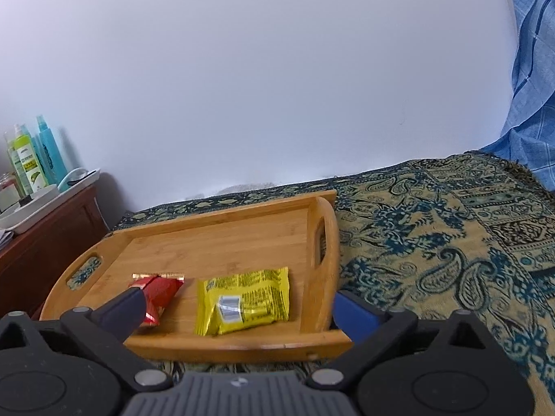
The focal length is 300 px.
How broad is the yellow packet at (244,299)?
It measures about 3.3 in.

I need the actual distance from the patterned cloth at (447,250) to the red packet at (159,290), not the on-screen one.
I'd say 11.7 in.

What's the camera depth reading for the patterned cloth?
Its depth is about 10.0 in.

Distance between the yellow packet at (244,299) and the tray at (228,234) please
approx 6.7 in

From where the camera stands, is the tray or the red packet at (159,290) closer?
The red packet is closer to the camera.

